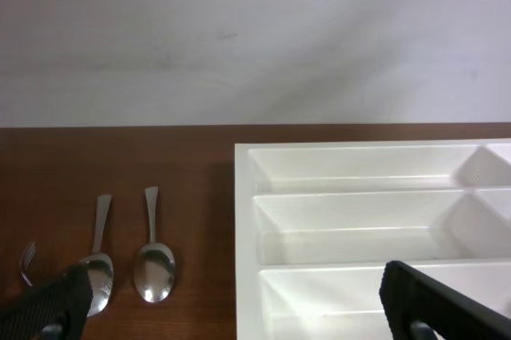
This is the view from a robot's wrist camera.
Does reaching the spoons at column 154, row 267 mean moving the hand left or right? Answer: Left.
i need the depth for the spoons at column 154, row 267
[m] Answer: 0.297 metres.
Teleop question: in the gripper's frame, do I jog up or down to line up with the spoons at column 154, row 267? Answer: Down.
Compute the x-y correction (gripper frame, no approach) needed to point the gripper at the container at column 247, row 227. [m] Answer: 0.008 metres right, 0.104 metres down.
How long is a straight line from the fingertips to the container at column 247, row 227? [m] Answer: 0.198 metres.
